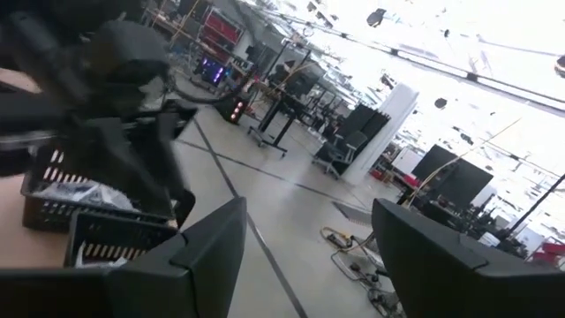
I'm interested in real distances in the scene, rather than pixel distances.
point-to-point distance the point at <406, 15>–the point at <179, 41> - 3.67 meters
range to the point at <429, 194> - 2.68 meters
measured depth of the point at <402, 120> - 4.63 meters
